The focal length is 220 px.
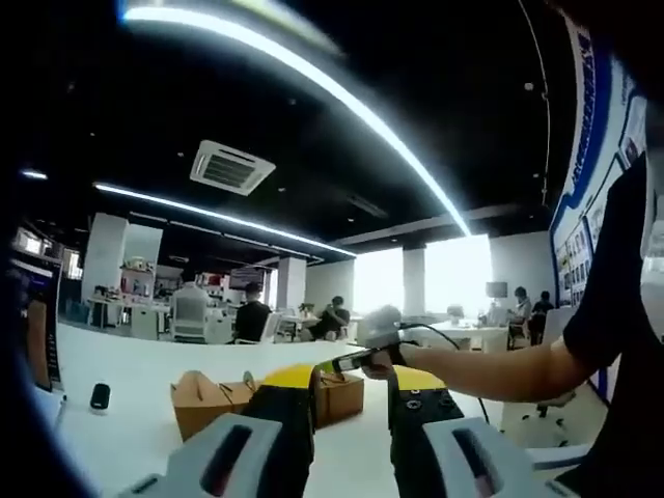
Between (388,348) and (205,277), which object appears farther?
(205,277)

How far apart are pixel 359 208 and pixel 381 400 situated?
356.0 centimetres

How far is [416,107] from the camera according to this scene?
62.78 inches

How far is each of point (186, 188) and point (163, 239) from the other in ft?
8.891

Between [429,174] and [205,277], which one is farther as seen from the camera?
[205,277]

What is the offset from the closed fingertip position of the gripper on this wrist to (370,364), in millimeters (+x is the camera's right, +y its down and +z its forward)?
(43, 127, 244)

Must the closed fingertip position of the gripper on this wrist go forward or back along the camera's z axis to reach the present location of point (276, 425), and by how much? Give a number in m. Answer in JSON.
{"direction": "back", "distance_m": 0.069}

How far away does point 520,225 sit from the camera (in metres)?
3.265

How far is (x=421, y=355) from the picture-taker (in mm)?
317

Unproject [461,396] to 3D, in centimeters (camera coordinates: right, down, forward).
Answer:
(30.0, 34.7, 45.1)

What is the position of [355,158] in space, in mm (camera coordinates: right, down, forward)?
(85, -1344, 2469)

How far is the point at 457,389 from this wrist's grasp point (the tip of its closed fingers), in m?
0.281

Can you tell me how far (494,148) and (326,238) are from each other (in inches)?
156.17

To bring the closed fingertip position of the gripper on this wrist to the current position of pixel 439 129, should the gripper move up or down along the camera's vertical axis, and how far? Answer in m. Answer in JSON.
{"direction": "up", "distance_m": 1.513}

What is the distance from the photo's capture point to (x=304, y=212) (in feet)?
12.650

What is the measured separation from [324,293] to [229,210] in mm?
3063

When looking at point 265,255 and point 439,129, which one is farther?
point 265,255

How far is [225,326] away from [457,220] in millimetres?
3934

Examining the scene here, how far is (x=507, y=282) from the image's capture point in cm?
338.4

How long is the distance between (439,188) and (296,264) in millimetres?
4108

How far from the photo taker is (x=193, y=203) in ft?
10.038

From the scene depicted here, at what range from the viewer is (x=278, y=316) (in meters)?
2.355

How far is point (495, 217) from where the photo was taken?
345.7 centimetres

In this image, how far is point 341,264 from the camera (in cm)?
548.6

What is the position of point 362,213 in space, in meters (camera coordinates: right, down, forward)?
(0.262, -0.993, 3.965)

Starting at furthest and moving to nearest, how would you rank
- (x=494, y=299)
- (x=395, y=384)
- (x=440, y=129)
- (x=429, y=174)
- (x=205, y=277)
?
1. (x=205, y=277)
2. (x=494, y=299)
3. (x=429, y=174)
4. (x=440, y=129)
5. (x=395, y=384)

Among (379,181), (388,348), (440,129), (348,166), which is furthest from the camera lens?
(379,181)
